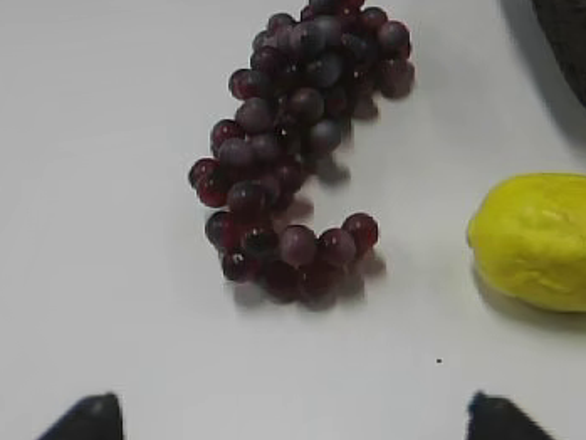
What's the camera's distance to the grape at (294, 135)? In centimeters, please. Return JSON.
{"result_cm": 50.2}
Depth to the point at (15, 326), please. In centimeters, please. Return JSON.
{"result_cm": 42.7}
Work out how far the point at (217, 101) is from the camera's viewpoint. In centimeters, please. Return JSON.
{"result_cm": 54.6}
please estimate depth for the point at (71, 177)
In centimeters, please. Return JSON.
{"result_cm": 50.5}
